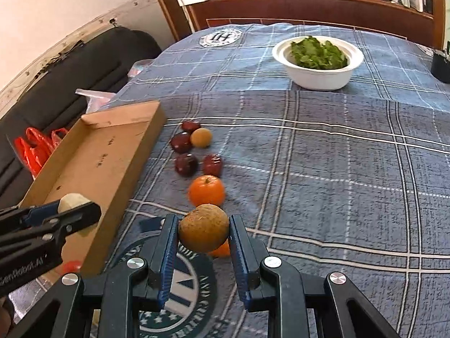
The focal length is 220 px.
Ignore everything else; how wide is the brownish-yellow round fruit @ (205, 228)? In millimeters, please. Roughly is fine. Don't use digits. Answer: Twenty-six millimetres
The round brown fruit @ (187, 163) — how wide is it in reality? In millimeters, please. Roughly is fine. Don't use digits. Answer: Twenty-seven millimetres
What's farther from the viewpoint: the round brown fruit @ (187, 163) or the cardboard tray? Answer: The cardboard tray
